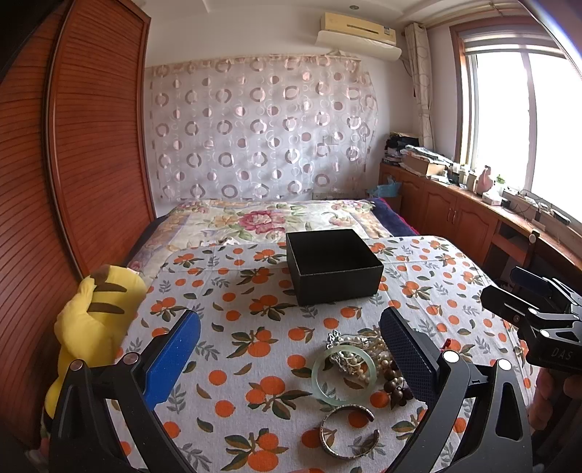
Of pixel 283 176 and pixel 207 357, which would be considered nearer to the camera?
pixel 207 357

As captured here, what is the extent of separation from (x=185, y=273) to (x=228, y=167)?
1.887 metres

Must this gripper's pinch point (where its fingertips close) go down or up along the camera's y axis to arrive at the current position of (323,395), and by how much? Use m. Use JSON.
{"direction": "down", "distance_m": 0.122}

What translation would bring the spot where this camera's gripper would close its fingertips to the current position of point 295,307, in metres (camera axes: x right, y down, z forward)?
(0.007, 0.053, 0.185)

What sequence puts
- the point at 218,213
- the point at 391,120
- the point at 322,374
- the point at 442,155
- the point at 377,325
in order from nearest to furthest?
the point at 322,374
the point at 377,325
the point at 218,213
the point at 442,155
the point at 391,120

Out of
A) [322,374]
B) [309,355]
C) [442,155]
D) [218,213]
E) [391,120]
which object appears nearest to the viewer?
[322,374]

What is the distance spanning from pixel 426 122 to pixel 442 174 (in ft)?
2.010

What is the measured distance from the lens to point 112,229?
779 mm

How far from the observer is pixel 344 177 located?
7.228 feet

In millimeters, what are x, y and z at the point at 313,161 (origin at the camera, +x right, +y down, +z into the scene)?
(229, -865, 2120)

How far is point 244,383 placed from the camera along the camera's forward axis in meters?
0.210

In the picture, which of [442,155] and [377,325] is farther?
[442,155]

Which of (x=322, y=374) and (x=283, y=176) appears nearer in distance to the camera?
(x=322, y=374)

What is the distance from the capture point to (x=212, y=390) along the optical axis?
197 millimetres

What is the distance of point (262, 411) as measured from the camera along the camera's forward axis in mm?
181

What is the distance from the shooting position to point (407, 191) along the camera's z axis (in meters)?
1.805

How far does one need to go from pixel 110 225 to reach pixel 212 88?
163.3 cm

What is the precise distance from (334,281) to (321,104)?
82.81 inches

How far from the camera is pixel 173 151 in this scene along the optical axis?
184.8 centimetres

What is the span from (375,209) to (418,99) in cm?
142.1

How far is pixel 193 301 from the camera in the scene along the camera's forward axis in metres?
0.322

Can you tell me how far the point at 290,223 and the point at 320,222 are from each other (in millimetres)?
168

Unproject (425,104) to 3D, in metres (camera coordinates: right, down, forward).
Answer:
(1.332, -1.403, 1.568)

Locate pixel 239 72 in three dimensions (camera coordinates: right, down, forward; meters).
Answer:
(-0.477, -1.639, 1.580)

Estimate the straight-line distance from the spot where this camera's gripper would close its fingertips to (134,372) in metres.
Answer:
0.094

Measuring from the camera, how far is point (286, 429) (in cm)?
16.4

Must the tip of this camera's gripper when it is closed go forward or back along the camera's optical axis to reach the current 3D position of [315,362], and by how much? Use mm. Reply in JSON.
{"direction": "forward", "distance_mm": 90}
